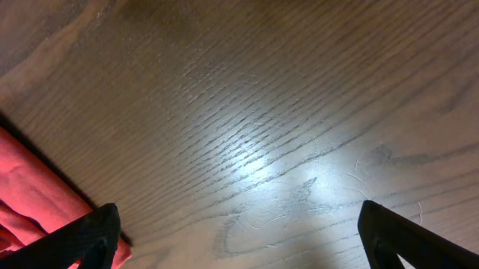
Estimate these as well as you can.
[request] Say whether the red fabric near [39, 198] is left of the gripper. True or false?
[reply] True.
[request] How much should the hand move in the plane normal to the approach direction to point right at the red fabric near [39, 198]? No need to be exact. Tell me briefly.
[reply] Shift 179 millimeters left and 72 millimeters down.
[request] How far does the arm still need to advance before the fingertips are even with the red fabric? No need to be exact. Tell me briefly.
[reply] 99 millimeters along the approach axis.
